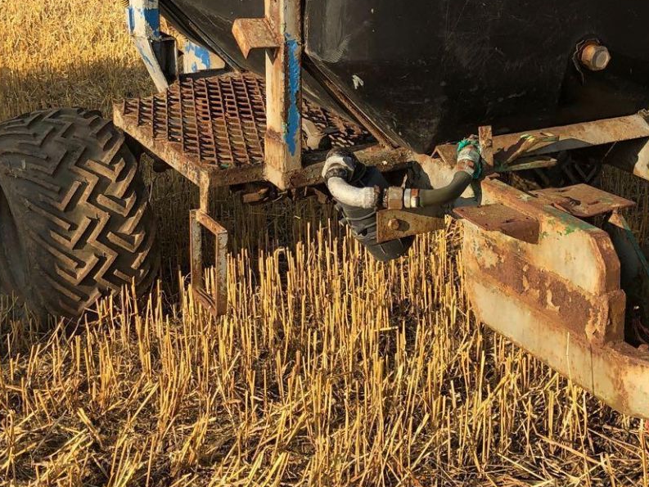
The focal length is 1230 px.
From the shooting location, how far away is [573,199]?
3.36m

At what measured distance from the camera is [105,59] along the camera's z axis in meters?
8.45

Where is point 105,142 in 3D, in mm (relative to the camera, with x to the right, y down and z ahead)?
(-733, -348, 4249)

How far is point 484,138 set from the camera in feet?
11.9

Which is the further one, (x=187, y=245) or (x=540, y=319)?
(x=187, y=245)

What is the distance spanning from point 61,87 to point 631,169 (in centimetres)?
464

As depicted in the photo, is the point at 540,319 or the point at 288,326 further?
the point at 288,326

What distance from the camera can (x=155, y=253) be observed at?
4426 mm

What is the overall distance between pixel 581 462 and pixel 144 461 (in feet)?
3.99

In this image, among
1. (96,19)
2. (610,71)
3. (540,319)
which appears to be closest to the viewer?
(540,319)

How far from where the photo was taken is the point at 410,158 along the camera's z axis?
373 centimetres

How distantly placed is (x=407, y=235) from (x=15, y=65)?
5177 millimetres

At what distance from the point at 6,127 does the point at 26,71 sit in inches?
146

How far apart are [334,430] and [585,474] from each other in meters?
0.72

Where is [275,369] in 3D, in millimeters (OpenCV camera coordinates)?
(-151, 398, 4014)

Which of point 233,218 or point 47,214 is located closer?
point 47,214

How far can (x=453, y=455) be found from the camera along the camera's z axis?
138 inches

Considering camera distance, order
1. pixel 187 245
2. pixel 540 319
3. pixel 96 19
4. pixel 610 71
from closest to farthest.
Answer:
1. pixel 540 319
2. pixel 610 71
3. pixel 187 245
4. pixel 96 19

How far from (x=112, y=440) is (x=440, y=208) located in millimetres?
1155

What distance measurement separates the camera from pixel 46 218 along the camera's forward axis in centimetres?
419

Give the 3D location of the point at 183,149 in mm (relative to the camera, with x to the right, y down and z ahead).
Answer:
(-435, -297, 3895)

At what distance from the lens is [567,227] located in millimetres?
2975

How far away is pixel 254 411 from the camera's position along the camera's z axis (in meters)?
3.71
